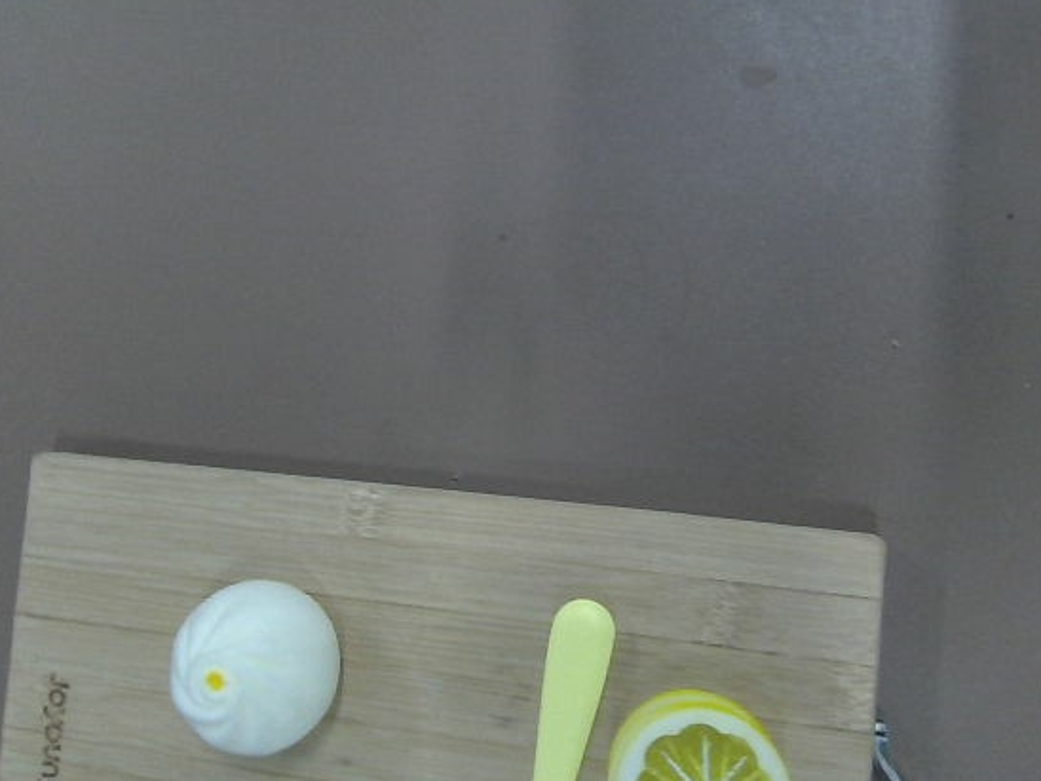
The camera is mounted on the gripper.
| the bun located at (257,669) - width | 2.2 inches |
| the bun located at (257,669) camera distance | 11.6 inches |
